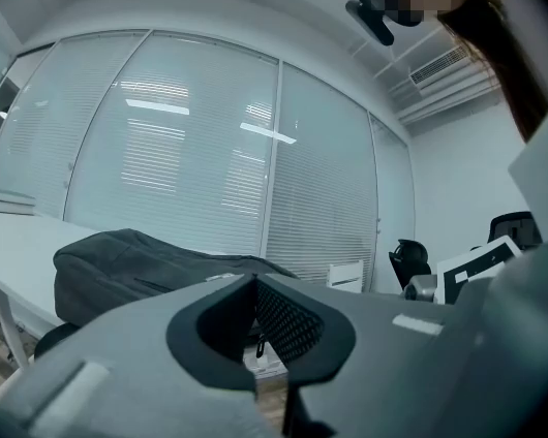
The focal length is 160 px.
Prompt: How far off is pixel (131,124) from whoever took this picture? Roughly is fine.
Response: 535mm

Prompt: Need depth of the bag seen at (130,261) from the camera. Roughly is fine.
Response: 198mm

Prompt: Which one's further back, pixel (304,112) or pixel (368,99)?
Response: pixel (368,99)

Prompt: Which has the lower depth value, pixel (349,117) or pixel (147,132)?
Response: pixel (147,132)

